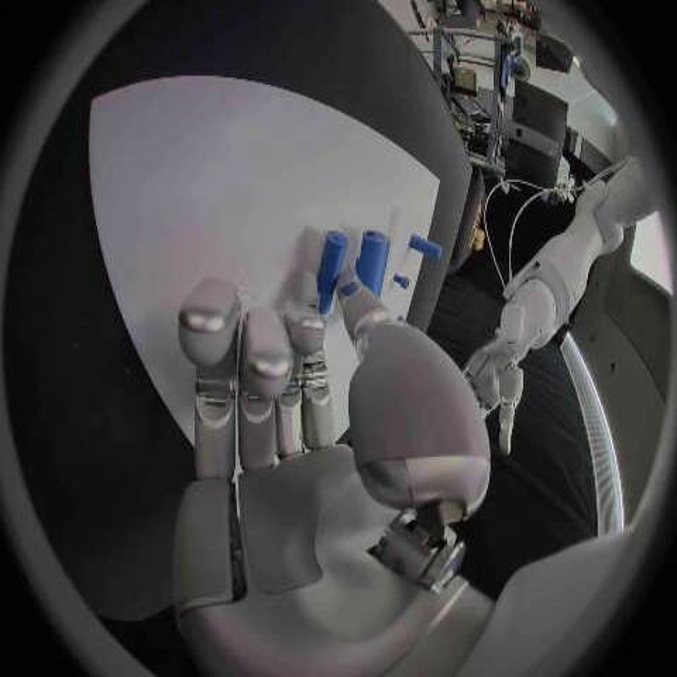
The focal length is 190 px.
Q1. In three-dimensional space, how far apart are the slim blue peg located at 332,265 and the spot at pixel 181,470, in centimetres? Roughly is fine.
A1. 17

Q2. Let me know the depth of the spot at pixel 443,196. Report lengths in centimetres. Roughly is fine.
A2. 29

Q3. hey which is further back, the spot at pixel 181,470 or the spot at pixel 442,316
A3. spot at pixel 442,316

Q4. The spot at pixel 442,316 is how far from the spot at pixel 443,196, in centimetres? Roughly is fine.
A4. 148

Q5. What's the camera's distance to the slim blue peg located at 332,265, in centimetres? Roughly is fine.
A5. 12

